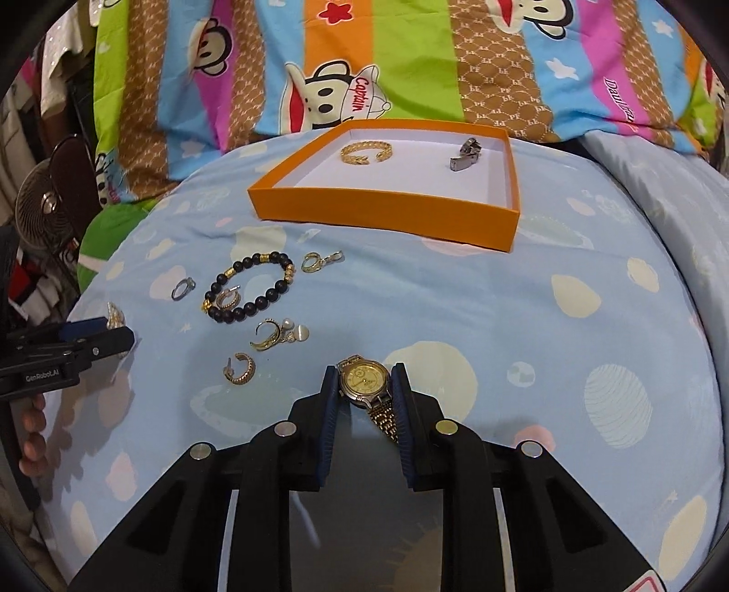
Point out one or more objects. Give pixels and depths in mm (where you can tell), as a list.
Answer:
- silver clasp (464,154): 265 mm
- box (387,211): 179 mm
- bedsheet (455,318): 141 mm
- gold bracelet (365,152)
- quilt (410,59)
- watch (364,382): 115 mm

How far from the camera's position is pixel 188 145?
1.641 ft

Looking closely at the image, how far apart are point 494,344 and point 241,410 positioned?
12.9cm

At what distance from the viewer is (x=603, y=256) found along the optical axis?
0.151 metres

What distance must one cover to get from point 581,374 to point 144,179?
81.0 cm

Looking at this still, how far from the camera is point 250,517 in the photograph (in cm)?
4.3

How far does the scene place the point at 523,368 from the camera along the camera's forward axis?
0.384ft

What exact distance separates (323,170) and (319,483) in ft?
0.957

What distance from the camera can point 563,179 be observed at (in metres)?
0.226

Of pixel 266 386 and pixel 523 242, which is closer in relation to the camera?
pixel 266 386

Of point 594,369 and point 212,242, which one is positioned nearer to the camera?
point 594,369

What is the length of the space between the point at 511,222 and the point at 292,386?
0.153 metres

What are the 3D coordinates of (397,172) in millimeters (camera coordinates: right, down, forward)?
(31, -132, 256)

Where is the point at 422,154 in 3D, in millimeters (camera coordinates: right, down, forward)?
(64, -171, 281)

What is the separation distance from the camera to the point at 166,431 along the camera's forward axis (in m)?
0.120

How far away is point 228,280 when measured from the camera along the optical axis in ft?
0.626

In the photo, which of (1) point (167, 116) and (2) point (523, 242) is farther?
(1) point (167, 116)

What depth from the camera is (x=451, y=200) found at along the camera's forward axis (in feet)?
0.507
